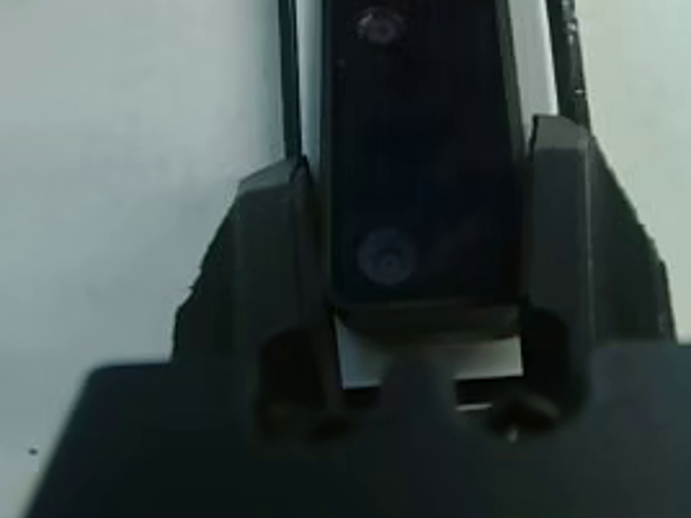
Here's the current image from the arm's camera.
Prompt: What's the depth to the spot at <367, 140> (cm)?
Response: Approx. 11.1cm

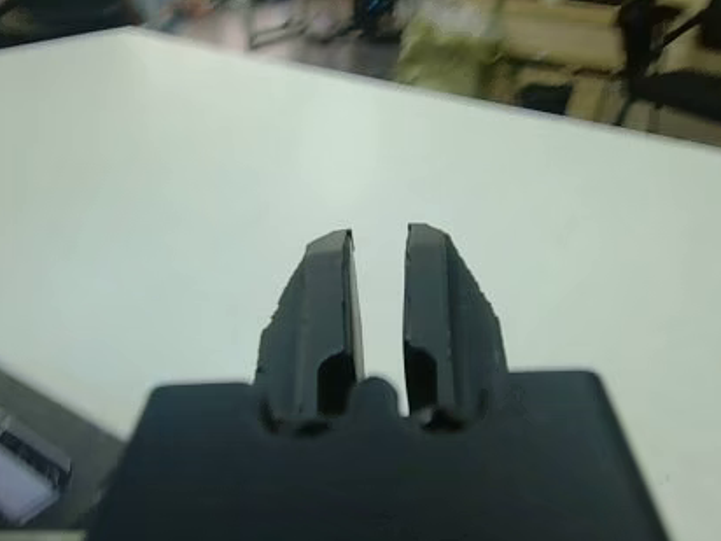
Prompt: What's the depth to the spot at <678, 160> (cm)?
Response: Approx. 51.8cm

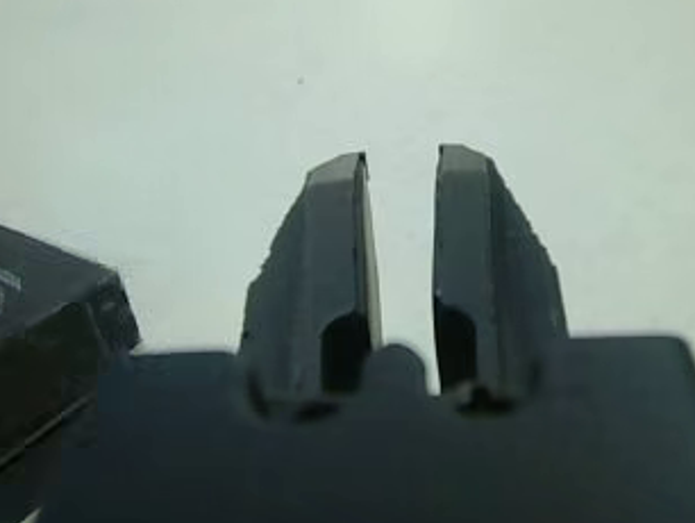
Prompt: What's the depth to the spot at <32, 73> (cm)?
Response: Approx. 36.7cm

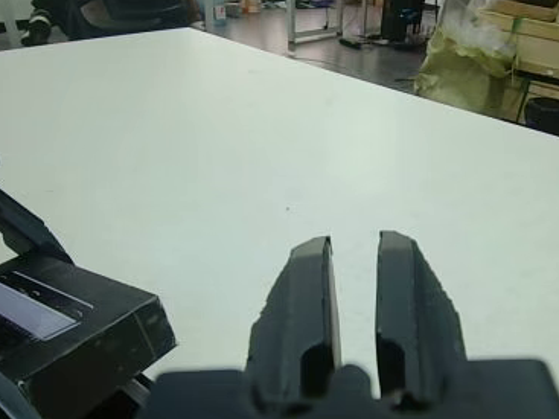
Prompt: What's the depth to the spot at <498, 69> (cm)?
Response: Approx. 216.8cm

